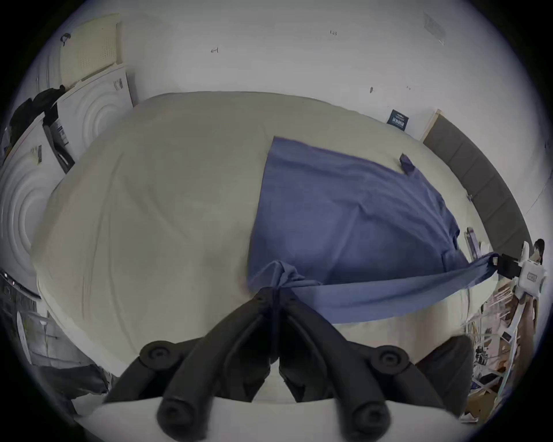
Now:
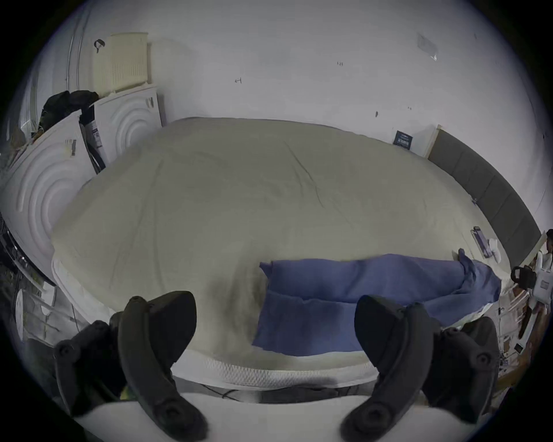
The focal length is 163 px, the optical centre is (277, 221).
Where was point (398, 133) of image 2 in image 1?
[394, 112]
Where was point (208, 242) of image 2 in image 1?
[159, 270]
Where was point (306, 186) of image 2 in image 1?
[277, 184]
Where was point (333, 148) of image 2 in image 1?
[317, 127]
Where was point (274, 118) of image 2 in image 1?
[255, 90]
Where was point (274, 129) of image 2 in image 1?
[251, 103]
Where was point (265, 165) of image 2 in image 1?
[230, 155]
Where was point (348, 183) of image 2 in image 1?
[331, 177]
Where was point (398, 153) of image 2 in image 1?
[392, 135]
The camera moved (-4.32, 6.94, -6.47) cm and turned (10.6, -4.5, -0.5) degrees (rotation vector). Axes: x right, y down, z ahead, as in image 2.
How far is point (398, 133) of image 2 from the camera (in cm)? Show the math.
In image 1: (394, 112)
Lens distortion: too large to triangulate
Depth by eye ≈ 90.8 cm
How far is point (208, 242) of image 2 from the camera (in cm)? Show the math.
In image 1: (159, 270)
Lens distortion: too large to triangulate
Depth by eye ≈ 25.0 cm
